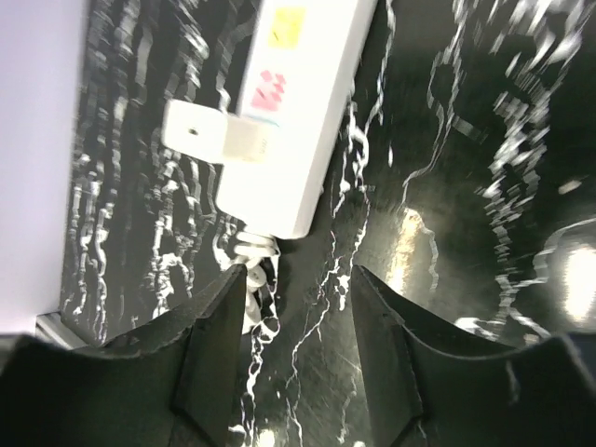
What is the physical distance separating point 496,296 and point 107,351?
0.210m

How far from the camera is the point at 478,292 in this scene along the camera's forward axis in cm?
21.8

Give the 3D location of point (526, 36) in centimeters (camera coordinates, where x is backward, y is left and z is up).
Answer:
(-20.1, -12.5, 10.6)

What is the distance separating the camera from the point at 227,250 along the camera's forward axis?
33.7 centimetres

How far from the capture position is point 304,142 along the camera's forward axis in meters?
0.250

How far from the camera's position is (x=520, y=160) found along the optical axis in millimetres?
204

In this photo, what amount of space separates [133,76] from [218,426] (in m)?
0.424

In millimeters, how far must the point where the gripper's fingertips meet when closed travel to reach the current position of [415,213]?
121

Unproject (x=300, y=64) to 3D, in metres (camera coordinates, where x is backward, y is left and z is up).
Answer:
(-0.250, 0.001, 0.112)

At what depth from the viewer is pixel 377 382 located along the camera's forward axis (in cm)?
10.1

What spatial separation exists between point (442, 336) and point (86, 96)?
0.549 meters

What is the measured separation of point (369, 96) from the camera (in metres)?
0.254

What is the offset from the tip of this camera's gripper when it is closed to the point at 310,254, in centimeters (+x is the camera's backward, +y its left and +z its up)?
(-13.6, -0.9, -0.2)

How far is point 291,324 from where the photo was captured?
298 mm

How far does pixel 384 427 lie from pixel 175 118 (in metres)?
0.216

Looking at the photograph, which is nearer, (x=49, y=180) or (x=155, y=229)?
(x=155, y=229)

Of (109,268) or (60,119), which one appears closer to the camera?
(109,268)

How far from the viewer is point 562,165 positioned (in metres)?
0.193

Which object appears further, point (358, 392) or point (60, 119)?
point (60, 119)

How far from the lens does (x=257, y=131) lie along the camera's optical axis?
24.2 cm

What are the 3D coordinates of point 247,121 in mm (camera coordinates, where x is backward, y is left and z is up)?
(-231, 35, 67)

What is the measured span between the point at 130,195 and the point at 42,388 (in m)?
0.425

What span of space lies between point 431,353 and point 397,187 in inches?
7.59

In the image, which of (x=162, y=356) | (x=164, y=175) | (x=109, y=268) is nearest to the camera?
(x=162, y=356)

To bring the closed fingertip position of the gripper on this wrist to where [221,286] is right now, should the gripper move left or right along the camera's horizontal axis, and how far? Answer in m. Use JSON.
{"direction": "left", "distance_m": 0.024}

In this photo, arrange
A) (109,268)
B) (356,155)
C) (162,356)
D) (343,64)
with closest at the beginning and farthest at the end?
(162,356)
(343,64)
(356,155)
(109,268)

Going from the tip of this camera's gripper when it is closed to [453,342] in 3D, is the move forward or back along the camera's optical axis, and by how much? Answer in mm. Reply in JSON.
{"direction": "back", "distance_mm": 77}
